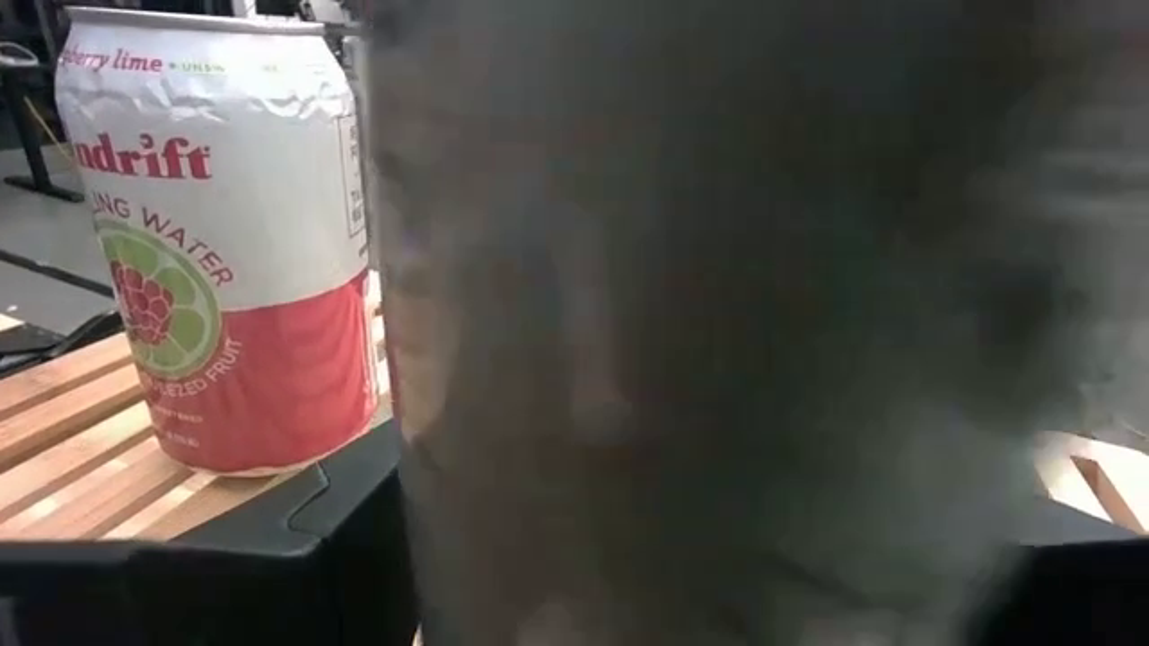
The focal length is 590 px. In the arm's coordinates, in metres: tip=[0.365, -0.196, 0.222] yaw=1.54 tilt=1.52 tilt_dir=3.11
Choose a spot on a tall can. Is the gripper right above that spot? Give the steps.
Tall can: at (205, 101)
Going straight down, the gripper lands at: (606, 642)
Gap right in the picture ≈ -0.091 m
Gap up in the picture ≈ 0.039 m
Picture right, in the arm's axes = (cos(yaw), sin(yaw)) = (cos(1.54), sin(1.54)) = (0.031, 1.000)
Picture up, in the arm's axes = (-sin(yaw), cos(yaw)) = (-1.000, 0.031)
Move = gap right · picture right + gap up · picture up = -0.091 · (0.031, 1.000) + 0.039 · (-1.000, 0.031) = (-0.042, -0.090) m
Target = tip + move = (0.365, -0.196) + (-0.042, -0.090) = (0.323, -0.286) m
Distance to move = √((-0.042)² + (-0.090)²) = 0.099 m
Lined up (within 0.02 m)? 0.099 ≥ 0.02, so no
